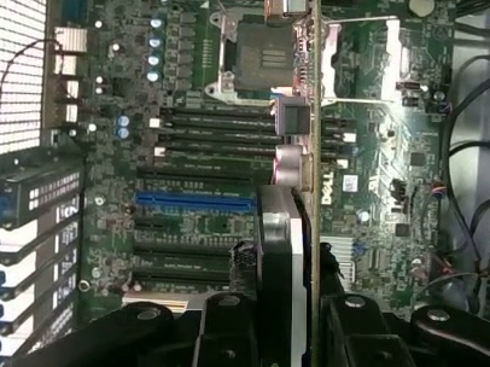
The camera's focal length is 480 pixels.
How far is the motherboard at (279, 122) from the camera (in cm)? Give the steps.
Real size ≈ 29.6 cm
Endpoints: (64, 127), (441, 120)
Size in the image = √((441 - 64)² + (127 - 120)²) = 377 px
Depth = focal length × real size / size in the image = 480 × 29.6 / 377 = 37.7 cm
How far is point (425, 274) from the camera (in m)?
0.384
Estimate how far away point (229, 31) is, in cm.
36.9
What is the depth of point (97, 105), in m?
0.371
